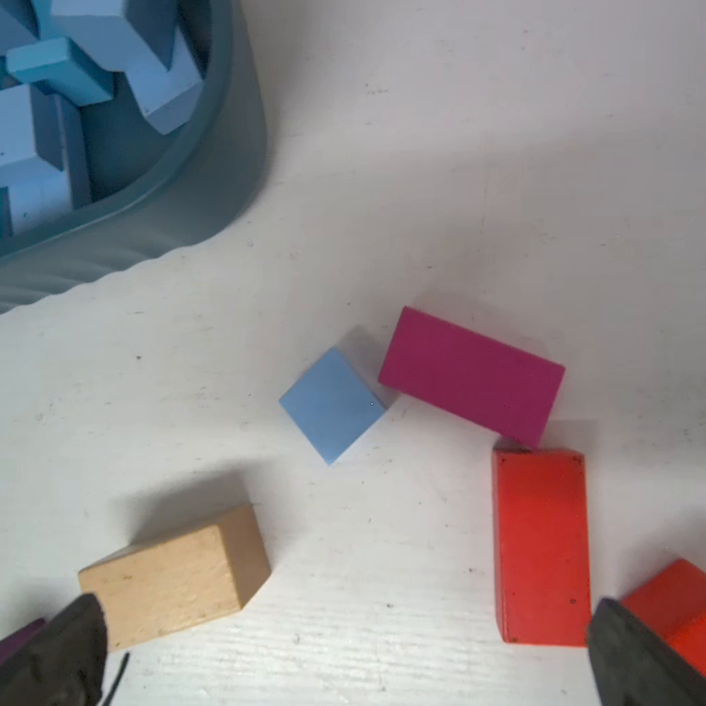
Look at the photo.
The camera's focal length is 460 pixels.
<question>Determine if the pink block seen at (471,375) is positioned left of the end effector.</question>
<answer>Nope</answer>
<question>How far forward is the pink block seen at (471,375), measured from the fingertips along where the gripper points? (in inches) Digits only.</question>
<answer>3.3</answer>
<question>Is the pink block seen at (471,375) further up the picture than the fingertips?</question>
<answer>Yep</answer>
